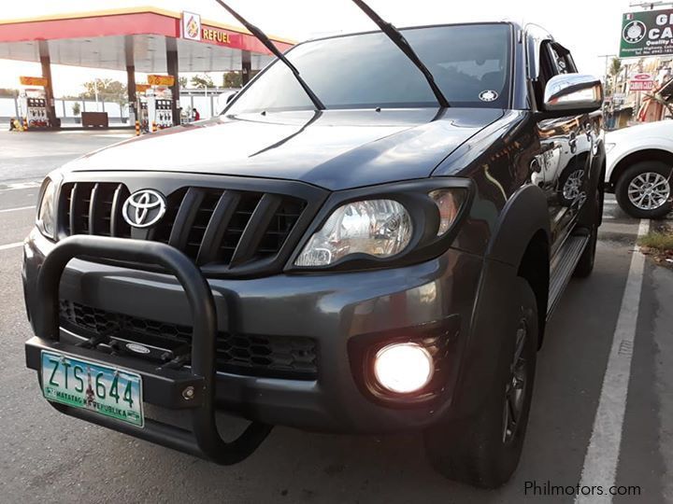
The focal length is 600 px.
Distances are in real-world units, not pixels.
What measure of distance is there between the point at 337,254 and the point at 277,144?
24.6 inches

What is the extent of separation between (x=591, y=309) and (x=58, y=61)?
39.0 m

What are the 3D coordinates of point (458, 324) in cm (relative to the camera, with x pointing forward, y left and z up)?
(169, -34, -20)

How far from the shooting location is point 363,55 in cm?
325

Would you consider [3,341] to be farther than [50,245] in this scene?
Yes

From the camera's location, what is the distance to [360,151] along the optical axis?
195 cm

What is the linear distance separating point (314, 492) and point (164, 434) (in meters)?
0.71

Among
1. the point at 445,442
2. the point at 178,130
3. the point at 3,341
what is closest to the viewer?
the point at 445,442

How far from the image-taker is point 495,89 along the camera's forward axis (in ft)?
9.05

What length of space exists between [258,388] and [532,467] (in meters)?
1.27

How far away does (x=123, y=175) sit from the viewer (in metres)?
1.97

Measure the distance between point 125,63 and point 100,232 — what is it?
38818 millimetres

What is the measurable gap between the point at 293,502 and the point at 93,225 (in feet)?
3.91

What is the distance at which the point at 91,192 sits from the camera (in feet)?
6.81

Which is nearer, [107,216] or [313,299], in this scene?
[313,299]

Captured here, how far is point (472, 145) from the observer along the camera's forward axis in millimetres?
2029

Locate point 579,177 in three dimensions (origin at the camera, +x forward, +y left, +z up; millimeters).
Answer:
(3734, -1507, 460)

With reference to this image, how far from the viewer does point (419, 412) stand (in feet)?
5.59

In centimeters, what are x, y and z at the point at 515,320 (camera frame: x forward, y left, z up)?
(192, -57, -22)

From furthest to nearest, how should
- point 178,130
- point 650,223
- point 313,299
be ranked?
point 650,223
point 178,130
point 313,299

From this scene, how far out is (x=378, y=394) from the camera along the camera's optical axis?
169 centimetres

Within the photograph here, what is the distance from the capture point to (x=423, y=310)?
1.63 meters

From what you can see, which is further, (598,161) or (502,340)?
(598,161)
